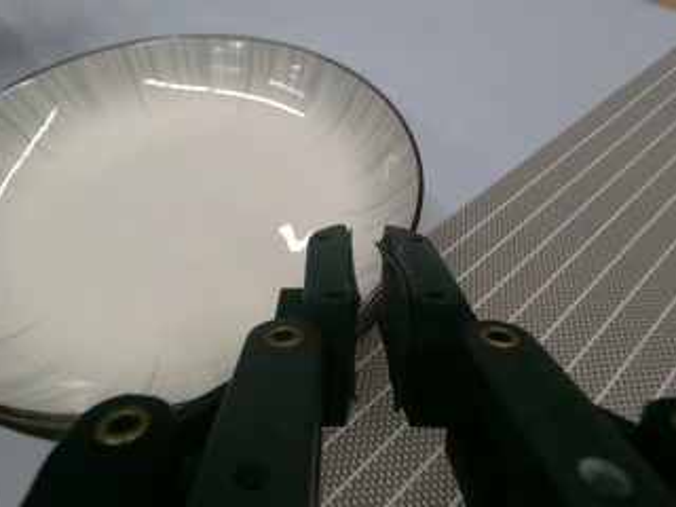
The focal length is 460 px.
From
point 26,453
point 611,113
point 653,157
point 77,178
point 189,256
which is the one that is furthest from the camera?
point 611,113

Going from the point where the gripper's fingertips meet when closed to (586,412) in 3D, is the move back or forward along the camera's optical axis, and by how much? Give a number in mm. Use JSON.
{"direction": "back", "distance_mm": 57}

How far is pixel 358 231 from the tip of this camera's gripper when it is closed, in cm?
7.5

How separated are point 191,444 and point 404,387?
3.7 centimetres

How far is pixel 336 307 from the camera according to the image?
3.12 inches

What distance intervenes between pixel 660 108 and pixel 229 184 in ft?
0.814

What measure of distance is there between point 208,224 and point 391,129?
0.088m

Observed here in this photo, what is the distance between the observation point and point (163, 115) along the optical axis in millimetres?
226

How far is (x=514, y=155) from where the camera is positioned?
9.45 inches

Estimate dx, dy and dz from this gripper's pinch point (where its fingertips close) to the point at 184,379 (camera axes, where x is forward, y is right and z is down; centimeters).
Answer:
(4.1, -5.8, 3.4)

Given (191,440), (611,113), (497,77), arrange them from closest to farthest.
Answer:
(191,440) < (611,113) < (497,77)

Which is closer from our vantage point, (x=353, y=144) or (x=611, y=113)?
(x=353, y=144)

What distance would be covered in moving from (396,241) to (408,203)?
6.4 centimetres

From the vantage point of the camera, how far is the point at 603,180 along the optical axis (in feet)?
0.744

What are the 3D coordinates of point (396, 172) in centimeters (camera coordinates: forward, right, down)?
(17.9, 2.2, -3.2)

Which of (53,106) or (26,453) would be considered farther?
(53,106)

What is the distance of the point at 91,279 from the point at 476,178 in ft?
0.589

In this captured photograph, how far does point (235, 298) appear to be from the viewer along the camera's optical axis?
17.5 cm

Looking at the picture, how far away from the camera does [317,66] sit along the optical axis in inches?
8.09

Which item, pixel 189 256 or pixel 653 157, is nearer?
pixel 189 256

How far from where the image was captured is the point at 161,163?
0.219 m

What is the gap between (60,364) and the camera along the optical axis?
0.508 ft

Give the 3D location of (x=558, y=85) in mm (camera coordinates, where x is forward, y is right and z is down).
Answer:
(283, 135, -103)

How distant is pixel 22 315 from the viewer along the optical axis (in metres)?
0.165

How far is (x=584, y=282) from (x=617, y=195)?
6.1 cm

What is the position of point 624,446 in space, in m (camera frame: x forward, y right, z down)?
(0.051, 0.031, 0.021)

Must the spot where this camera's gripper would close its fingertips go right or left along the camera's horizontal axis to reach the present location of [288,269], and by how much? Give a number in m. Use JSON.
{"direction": "left", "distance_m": 0.027}
